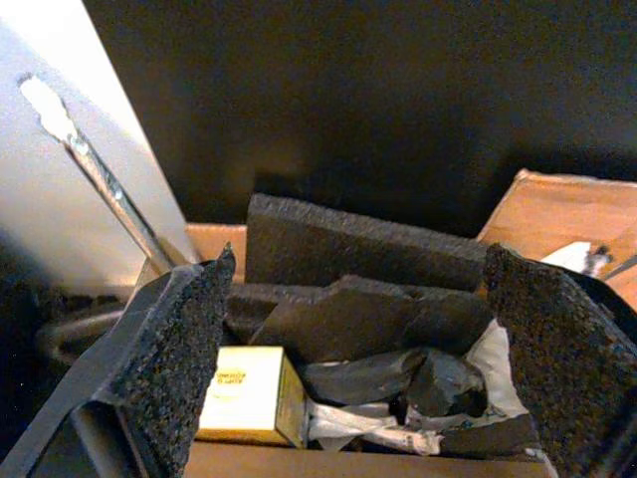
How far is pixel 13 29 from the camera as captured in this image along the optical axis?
1.181 feet

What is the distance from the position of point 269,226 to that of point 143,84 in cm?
15.9

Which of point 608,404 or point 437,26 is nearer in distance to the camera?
point 608,404

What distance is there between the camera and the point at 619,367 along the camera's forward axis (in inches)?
2.55

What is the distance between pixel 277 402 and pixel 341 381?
0.095 meters

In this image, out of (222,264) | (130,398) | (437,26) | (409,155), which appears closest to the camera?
(130,398)

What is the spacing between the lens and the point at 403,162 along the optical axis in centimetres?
33.6

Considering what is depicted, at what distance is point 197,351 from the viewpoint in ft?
0.279

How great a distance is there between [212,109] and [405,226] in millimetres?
202

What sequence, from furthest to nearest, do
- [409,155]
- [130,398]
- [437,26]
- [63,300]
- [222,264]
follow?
[63,300], [409,155], [437,26], [222,264], [130,398]

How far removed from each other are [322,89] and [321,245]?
15.7 centimetres

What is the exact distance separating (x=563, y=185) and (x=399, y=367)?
0.766ft

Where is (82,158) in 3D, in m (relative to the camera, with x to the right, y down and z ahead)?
(-0.193, -0.062, 0.324)

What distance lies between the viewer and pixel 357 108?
0.295 meters

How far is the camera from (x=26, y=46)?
0.372m

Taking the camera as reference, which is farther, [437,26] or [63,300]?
[63,300]

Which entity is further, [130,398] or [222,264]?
[222,264]

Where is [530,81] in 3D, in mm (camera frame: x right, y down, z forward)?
(142, -104, 270)

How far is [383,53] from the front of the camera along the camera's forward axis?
261mm

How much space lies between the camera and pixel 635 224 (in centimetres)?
34.7

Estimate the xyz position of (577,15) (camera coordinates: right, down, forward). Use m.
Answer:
(0.151, -0.129, 0.234)

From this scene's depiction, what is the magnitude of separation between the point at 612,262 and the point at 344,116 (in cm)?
30.7

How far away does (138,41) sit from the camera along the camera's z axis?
26.5 cm
